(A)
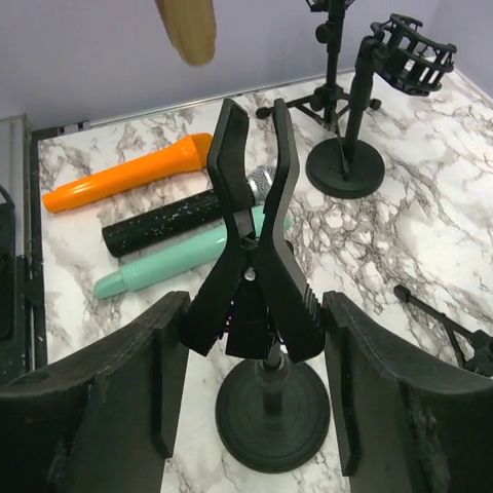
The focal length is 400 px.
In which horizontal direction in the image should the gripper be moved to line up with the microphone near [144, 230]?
Left.
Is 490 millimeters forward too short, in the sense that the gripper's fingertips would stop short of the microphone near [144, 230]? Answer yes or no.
No.
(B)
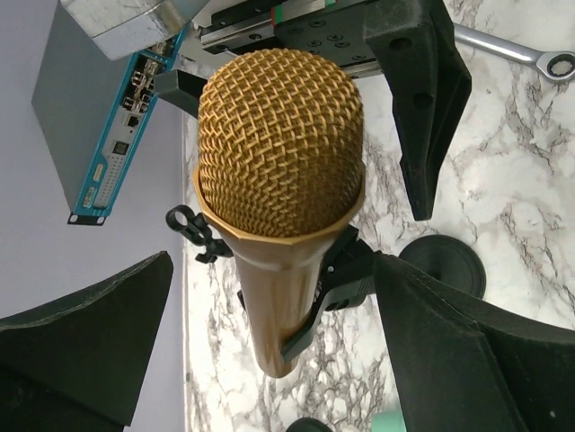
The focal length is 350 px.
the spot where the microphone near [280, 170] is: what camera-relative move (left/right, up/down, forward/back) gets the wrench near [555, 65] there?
Left by 303 millimeters, down by 164 millimeters, back by 316 millimeters.
